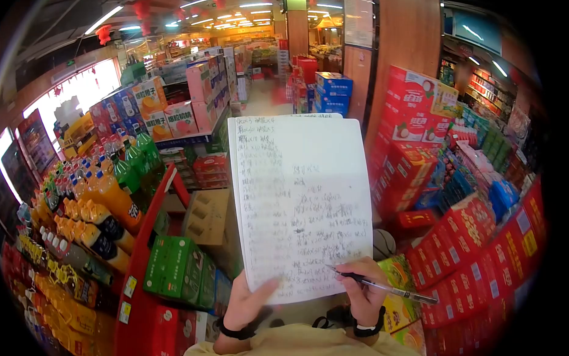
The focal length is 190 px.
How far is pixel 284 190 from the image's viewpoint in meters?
0.233

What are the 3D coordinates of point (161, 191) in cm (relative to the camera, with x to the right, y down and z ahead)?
(-60.8, 7.0, 77.8)

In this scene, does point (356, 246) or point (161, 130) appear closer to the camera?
point (356, 246)

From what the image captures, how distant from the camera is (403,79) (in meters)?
0.786

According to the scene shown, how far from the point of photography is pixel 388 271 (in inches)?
26.46

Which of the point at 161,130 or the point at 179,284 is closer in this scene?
the point at 179,284

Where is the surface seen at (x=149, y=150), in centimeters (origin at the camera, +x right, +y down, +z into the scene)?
(-68.2, -14.2, 76.3)

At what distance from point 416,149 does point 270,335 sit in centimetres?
116.9

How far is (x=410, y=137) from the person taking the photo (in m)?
1.011

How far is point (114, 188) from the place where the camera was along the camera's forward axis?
0.498m

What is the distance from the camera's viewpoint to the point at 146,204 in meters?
0.751

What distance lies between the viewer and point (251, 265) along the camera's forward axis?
0.723 ft

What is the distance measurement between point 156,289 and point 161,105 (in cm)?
155.9

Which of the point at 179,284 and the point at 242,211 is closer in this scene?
the point at 242,211

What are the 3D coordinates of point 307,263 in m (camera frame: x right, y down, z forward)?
(0.033, 0.116, 0.235)

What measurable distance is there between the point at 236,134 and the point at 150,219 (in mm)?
744

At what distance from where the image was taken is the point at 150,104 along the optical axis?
132.2 cm

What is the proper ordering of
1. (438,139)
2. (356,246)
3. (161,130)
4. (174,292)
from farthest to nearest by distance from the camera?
(161,130) → (438,139) → (174,292) → (356,246)

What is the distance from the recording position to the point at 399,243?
141.5 centimetres

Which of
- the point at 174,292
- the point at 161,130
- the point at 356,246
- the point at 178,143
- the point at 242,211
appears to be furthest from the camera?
the point at 178,143

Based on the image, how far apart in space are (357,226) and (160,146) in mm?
2091

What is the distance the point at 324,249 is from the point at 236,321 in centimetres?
17.2

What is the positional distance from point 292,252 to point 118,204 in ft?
2.370
